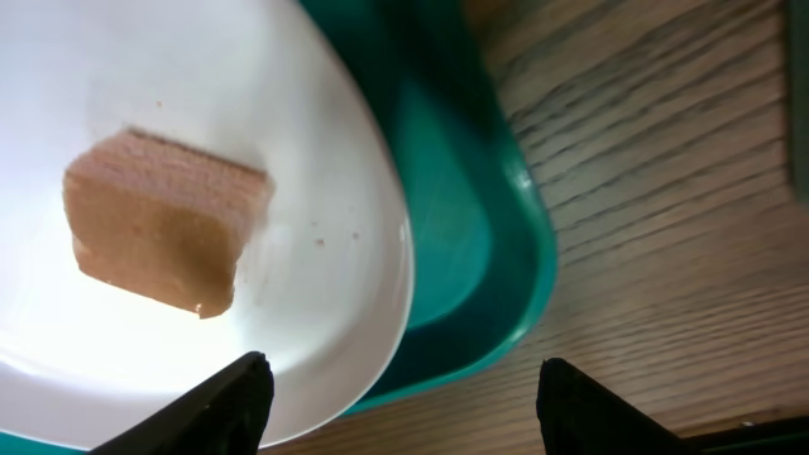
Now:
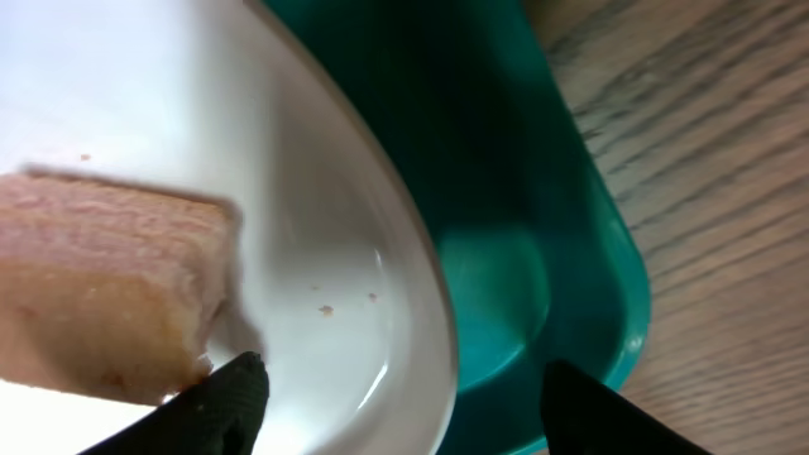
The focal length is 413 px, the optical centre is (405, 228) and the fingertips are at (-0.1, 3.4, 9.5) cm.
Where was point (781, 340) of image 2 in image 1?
[673, 306]
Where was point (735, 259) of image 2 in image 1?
[639, 236]
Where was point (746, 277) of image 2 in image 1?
[647, 251]
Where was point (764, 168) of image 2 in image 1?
[657, 168]
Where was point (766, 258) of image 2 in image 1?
[661, 237]
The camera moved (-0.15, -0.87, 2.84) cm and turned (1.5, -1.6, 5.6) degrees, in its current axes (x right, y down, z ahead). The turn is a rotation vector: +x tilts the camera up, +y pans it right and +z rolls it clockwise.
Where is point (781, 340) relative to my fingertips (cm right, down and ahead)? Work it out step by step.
Same point in image 1: (673, 306)
Lens distortion: small
Without the rotation = (673, 306) rotated by (-1.5, 1.6, -5.6) degrees = (698, 291)
Parallax in x = 698 - 781 = -83 px
Pixels from centre = 698 - 405 = 293 px
Depth = (focal length * move right - pixels from centre * move ahead) / parallax = (413 * (-0.15) - 293 * 2.84) / (-83) = (-61.95 - 832.12) / (-83) = -894.07 / (-83) = 10.8 cm
Right of the camera ≈ 10.0 cm
Down from the camera ≈ 3.0 cm
From the fingertips = (right, down, depth) - fingertips = (10.0, 3.0, 10.8) - (-0.1, 3.4, 9.5) = (10.1, -0.4, 1.3) cm
Between the fingers? no
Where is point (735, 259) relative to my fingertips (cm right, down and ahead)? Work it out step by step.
Same point in image 1: (639, 236)
Lens distortion: small
Without the rotation = (639, 236) rotated by (-1.5, 1.6, -5.6) degrees = (655, 223)
Parallax in x = 655 - 735 = -80 px
Pixels from centre = 655 - 405 = 250 px
Depth = (focal length * move right - pixels from centre * move ahead) / parallax = (413 * (-0.15) - 250 * 2.84) / (-80) = (-61.95 - 710) / (-80) = -771.95 / (-80) = 9.6 cm
Right of the camera = (x - centre x) * depth / focal length = (735 - 405) * 9.6 / 413 = 7.7 cm
Down from the camera = (y - centre y) * depth / focal length = (259 - 228) * 9.6 / 413 = 0.7 cm
From the fingertips = (right, down, depth) - fingertips = (7.7, 0.7, 9.6) - (-0.1, 3.4, 9.5) = (7.8, -2.7, 0.1) cm
Between the fingers? no
